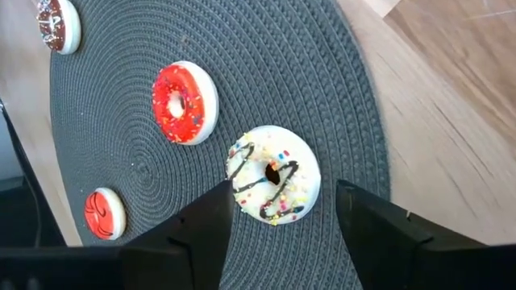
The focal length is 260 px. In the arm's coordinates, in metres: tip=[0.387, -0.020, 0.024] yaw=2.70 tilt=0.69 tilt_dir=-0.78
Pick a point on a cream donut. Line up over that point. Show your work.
Cream donut: pixel (272, 173)
Going straight down, the gripper lands at: (296, 188)
Offset right in the picture ≈ -0.014 m
Offset up in the picture ≈ 0.003 m
Picture right, in the arm's axes = (cos(yaw), sin(yaw)) = (cos(2.70), sin(2.70)) = (-0.904, 0.427)
Picture up, in the arm's axes = (-sin(yaw), cos(yaw)) = (-0.427, -0.904)
Move = offset right × picture right + offset up × picture up = -0.014 × (-0.904, 0.427) + 0.003 × (-0.427, -0.904) = (0.011, -0.009) m
New position = tip + move = (0.387, -0.020) + (0.011, -0.009) = (0.398, -0.029) m
Distance to move = √(0.011² + (-0.009)²) = 0.014 m
Lined up before moving (within 0.02 m)? 0.014 < 0.02, so yes
